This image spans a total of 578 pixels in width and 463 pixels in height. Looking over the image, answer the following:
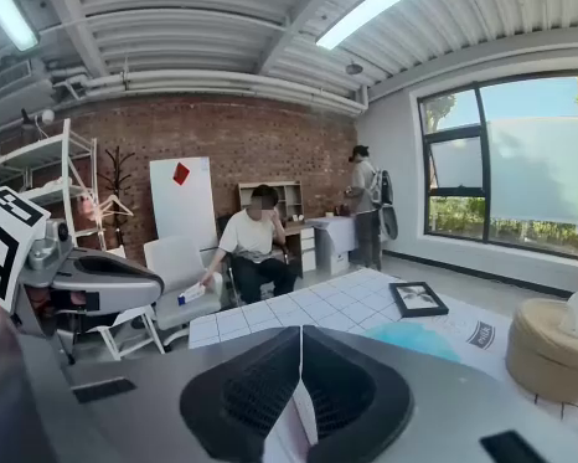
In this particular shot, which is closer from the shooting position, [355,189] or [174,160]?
[174,160]

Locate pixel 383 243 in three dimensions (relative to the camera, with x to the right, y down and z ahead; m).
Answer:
(1.632, 0.210, 3.010)

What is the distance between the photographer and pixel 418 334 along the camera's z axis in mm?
260

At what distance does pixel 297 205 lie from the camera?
8.549 feet

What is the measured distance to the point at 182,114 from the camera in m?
1.890

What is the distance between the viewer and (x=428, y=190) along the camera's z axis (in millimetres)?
2403

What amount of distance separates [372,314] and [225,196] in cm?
220.6

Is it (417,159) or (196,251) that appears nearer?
(196,251)

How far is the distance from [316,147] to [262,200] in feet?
6.010

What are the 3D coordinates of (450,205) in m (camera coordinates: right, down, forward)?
(2.308, -0.390, 2.160)

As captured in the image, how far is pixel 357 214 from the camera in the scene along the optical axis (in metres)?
2.347

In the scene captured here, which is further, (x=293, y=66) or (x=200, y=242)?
(x=293, y=66)

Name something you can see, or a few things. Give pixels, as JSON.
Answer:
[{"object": "white paper scrap", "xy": [297, 435]}]

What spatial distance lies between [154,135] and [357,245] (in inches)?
115.16

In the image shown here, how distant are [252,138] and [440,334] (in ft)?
8.553

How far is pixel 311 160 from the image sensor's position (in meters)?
2.754

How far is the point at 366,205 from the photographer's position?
2.218 metres

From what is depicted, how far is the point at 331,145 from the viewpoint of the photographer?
2892 millimetres
